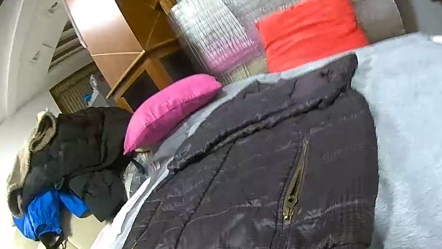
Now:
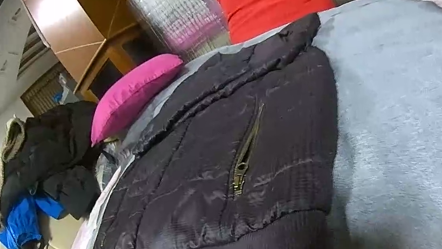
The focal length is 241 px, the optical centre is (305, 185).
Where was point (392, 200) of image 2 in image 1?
[421, 239]
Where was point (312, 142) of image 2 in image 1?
[357, 185]
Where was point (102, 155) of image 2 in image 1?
[132, 164]
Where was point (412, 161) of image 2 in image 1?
[439, 207]
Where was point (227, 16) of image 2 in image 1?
[265, 44]
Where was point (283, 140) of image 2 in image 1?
[331, 180]
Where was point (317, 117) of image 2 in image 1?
[362, 163]
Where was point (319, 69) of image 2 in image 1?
[361, 115]
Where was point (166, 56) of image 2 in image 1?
[204, 77]
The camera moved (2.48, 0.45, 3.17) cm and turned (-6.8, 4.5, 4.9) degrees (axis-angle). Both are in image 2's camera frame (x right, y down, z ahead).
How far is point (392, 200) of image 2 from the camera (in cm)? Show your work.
Match in image 1: (421, 239)
Lens distortion: too large to triangulate
Depth by eye ≈ 16.2 cm
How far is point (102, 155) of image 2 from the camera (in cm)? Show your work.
Match in image 1: (132, 164)
Lens distortion: too large to triangulate
Depth by eye ≈ 65.6 cm
